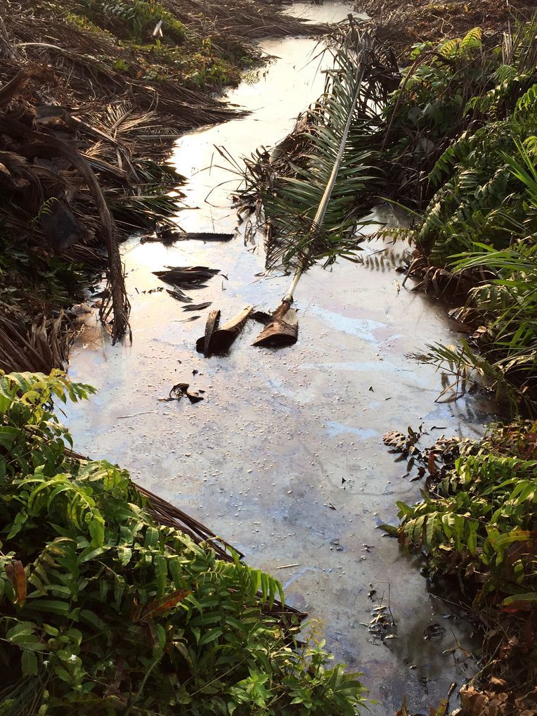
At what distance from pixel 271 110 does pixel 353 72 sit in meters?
1.63

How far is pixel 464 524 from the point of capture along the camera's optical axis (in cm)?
217

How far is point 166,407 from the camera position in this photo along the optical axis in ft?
10.1

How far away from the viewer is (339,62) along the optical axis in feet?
19.4

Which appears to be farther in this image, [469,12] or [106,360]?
[469,12]

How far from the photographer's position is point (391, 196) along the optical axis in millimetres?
5194

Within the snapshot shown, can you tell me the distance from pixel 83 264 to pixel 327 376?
5.90 feet

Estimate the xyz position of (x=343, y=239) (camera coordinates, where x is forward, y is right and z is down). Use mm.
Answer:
(4638, 509, -804)

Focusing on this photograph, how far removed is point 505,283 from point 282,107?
16.3 ft

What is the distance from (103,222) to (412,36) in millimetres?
5352

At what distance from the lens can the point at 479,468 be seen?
2429 mm

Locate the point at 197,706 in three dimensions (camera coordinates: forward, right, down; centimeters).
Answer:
(169, -18, 89)

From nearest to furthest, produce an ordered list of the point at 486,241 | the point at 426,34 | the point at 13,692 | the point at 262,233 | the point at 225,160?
1. the point at 13,692
2. the point at 486,241
3. the point at 262,233
4. the point at 225,160
5. the point at 426,34

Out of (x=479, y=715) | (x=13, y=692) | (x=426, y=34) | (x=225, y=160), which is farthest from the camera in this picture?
(x=426, y=34)

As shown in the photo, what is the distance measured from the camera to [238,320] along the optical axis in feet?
12.0

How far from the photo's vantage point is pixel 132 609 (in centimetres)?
170

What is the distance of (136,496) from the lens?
206 centimetres

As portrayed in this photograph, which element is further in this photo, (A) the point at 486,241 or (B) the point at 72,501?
(A) the point at 486,241

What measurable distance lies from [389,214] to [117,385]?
278 cm

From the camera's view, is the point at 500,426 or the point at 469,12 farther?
the point at 469,12

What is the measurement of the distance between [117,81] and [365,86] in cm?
257

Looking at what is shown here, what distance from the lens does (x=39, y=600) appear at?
1.58 meters

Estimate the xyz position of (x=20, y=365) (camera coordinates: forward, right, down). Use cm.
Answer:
(298, -110, 3)
